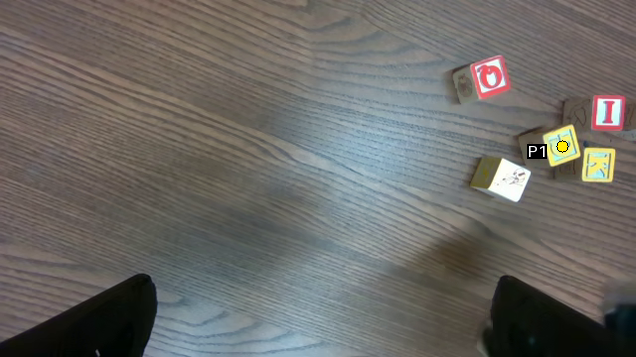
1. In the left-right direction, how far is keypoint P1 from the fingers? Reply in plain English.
The lateral offset of keypoint P1 from the gripper fingertips is 210mm to the right.
